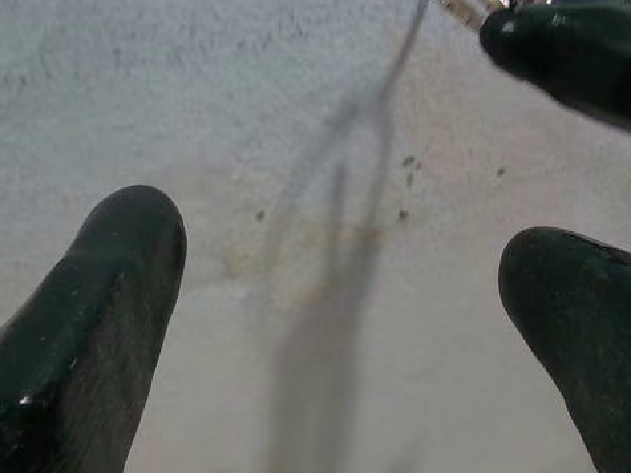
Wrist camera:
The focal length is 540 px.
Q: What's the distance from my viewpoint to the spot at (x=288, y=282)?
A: About 24.2 centimeters
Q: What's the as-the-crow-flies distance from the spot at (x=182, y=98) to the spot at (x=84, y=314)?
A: About 13.2 centimeters
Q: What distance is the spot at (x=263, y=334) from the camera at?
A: About 25.3 centimeters
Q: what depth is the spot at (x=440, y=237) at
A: About 26.0 centimeters
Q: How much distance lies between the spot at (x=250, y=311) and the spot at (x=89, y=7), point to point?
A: About 13.8 centimeters
